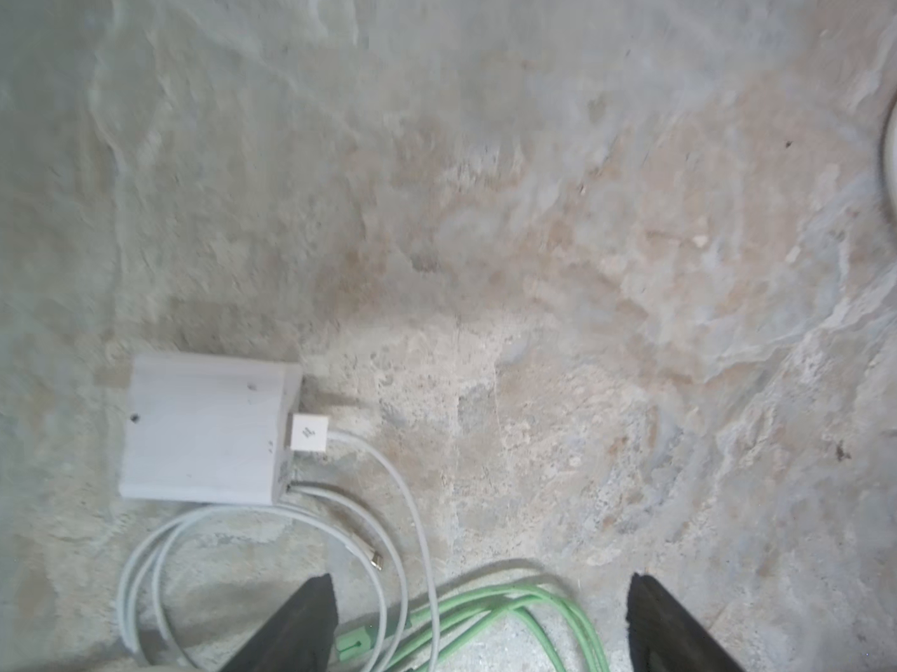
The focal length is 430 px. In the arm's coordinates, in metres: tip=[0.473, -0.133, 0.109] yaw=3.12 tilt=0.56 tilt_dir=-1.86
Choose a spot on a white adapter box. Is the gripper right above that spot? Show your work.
White adapter box: at (207, 428)
Spot straight below the gripper: (442, 491)
Error right in the picture ~ -0.087 m
Error up in the picture ~ 0.030 m
Picture right, in the arm's axes = (cos(yaw), sin(yaw)) = (cos(3.12), sin(3.12)) = (-1.000, 0.022)
Picture up, in the arm's axes = (-sin(yaw), cos(yaw)) = (-0.022, -1.000)
Move = error right * picture right + error up * picture up = -0.087 * (-1.000, 0.022) + 0.030 * (-0.022, -1.000) = (0.086, -0.032) m
New position = tip + move = (0.473, -0.133) + (0.086, -0.032) = (0.559, -0.165) m
Length of the move = sqrt(0.086**2 + (-0.032)**2) = 0.092 m
Lined up (within 0.02 m)? 0.092 >= 0.02, so no
